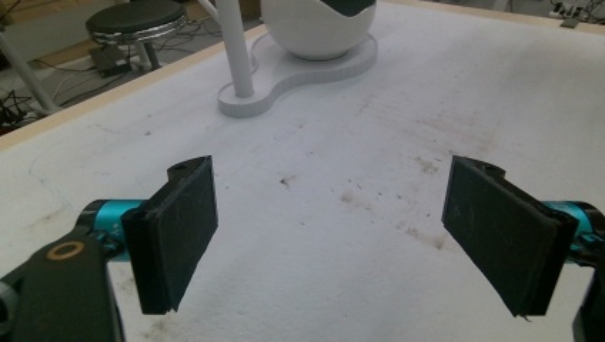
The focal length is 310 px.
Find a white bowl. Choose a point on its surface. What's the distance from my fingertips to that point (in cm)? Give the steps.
Where the fingertips would meet: pixel (329, 191), depth ≈ 11.4 cm
White bowl: pixel (316, 32), depth ≈ 33.6 cm
Forward = object depth - fingertip depth = 33.6 - 11.4 = 22.2 cm
Right of the fingertips ≈ 0.5 cm
Down from the fingertips ≈ -15.9 cm
Distance = sqrt(forward^2 + right^2 + down^2) = sqrt(22.2^2 + 0.5^2 + (-15.9)^2) = 27.3 cm
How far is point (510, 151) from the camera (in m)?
0.262
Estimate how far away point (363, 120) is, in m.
0.304
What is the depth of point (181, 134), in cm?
30.1
